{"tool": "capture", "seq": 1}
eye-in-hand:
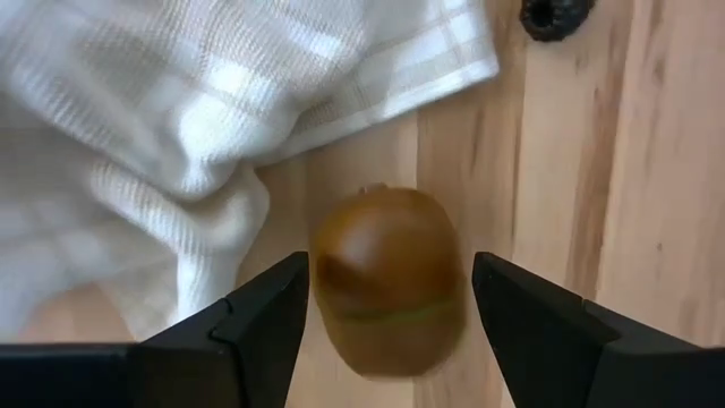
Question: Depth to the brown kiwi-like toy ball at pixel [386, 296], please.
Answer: 11.8 centimeters

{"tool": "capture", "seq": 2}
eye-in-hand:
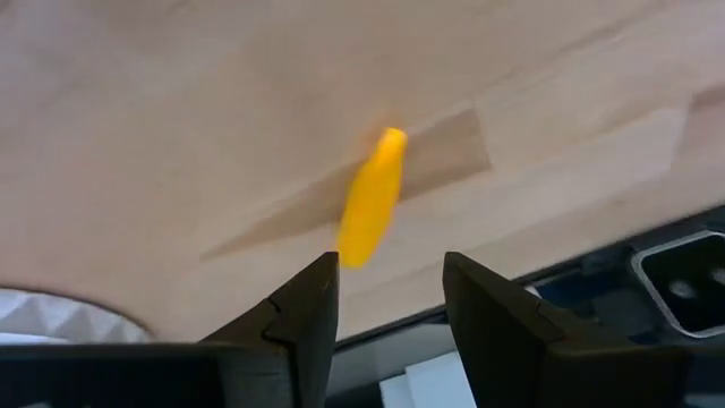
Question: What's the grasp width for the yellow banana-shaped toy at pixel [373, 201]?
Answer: 1.7 centimeters

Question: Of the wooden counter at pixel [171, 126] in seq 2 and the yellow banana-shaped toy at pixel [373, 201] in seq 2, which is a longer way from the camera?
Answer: The yellow banana-shaped toy

